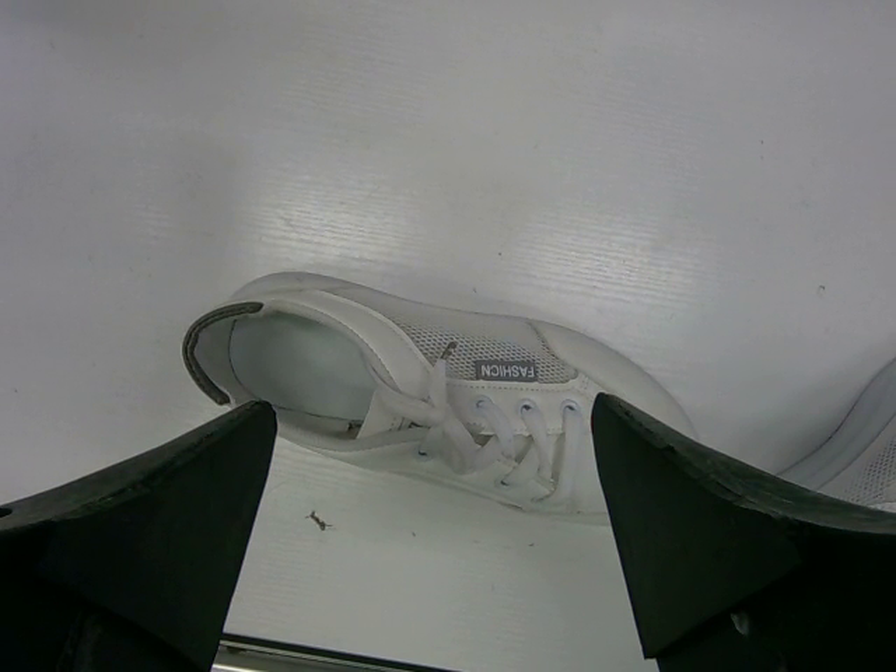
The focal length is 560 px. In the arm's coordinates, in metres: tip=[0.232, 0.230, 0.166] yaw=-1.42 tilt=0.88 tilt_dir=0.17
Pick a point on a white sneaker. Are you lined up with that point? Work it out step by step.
White sneaker: at (471, 402)
Going straight down, the gripper lands at: (440, 391)
Error right in the picture ~ 0.011 m
Error up in the picture ~ -0.006 m
Picture right, in the arm's axes = (cos(yaw), sin(yaw)) = (cos(-1.42), sin(-1.42)) = (0.150, -0.989)
Picture up, in the arm's axes = (-sin(yaw), cos(yaw)) = (0.989, 0.150)
Move = error right * picture right + error up * picture up = 0.011 * (0.150, -0.989) + (-0.006) * (0.989, 0.150) = (-0.004, -0.012) m
New position = tip + move = (0.232, 0.230) + (-0.004, -0.012) = (0.228, 0.218) m
Length of the move = sqrt((-0.004)**2 + (-0.012)**2) = 0.013 m
Lined up (within 0.02 m)? 0.013 < 0.02, so yes
